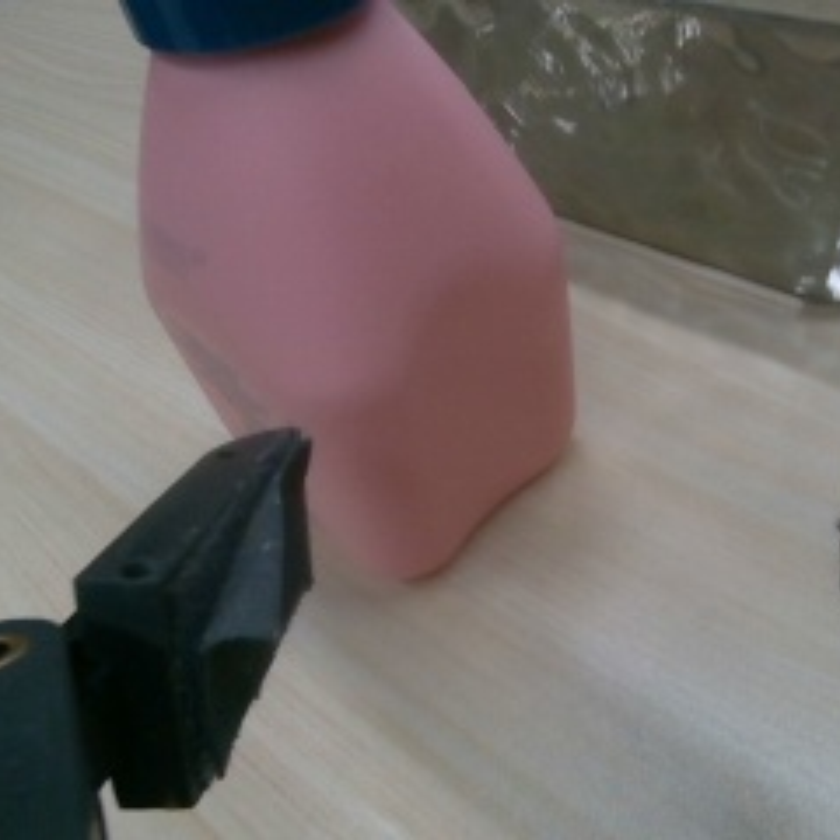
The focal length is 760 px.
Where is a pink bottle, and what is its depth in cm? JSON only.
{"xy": [362, 295], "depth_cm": 11.9}
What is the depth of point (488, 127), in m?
0.130
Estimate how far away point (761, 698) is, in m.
0.148
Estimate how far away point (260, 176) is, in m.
0.109
